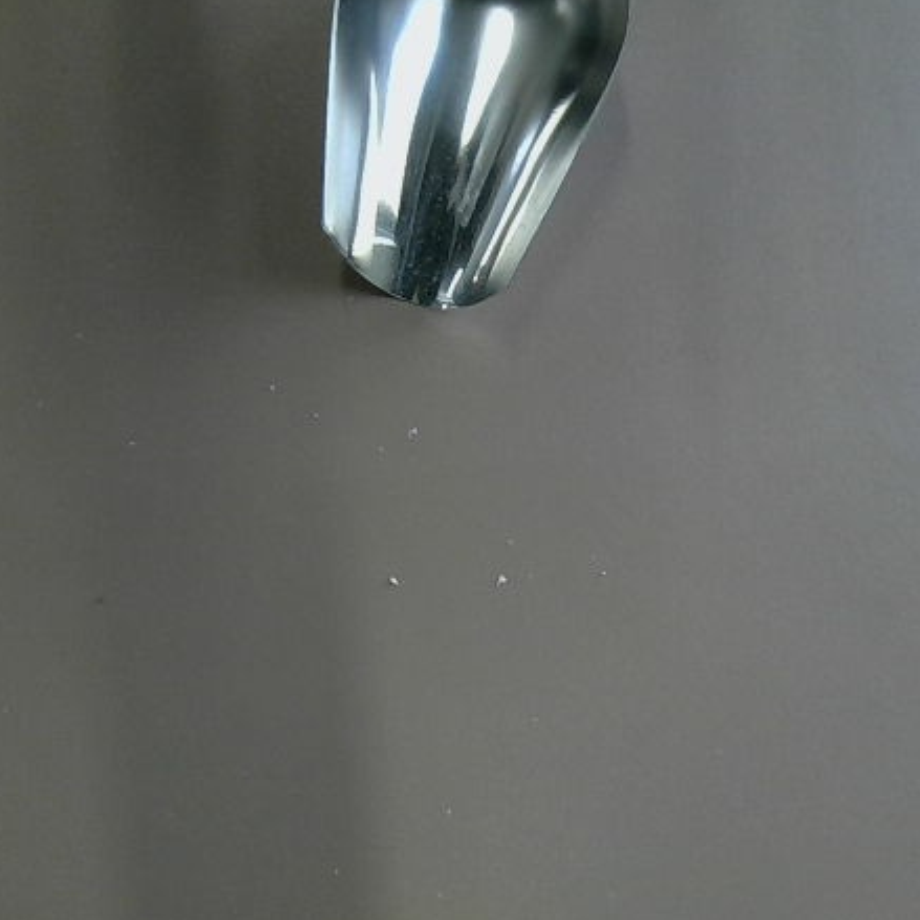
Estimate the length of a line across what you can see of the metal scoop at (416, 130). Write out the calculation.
True span ≈ 8.9 cm
Edges: (325, 128), (585, 135)
Apparent span = √((585 - 325)² + (135 - 128)²) = 260 px
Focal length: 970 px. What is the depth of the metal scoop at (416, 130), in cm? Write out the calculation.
Distance = focal length × true span / apparent span = 970 × 8.9 / 260 = 33.2 cm
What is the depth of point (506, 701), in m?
0.358
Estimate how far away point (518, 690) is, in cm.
35.9
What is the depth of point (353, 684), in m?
0.356
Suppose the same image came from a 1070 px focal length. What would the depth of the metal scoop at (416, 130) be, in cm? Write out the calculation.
Distance = focal length × true span / apparent span = 1070 × 8.9 / 260 = 36.6 cm
